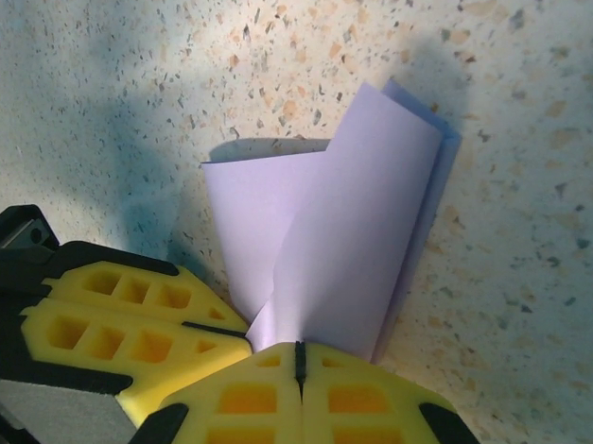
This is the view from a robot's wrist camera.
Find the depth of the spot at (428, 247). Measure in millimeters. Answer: Around 77 mm
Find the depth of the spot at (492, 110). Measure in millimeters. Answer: Around 63 mm
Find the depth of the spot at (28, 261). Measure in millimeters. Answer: Around 116 mm
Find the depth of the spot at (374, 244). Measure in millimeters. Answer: Around 81 mm
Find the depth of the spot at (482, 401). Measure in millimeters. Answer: Around 77 mm
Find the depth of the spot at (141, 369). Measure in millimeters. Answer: Around 98 mm
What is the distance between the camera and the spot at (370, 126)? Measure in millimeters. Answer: Around 77 mm
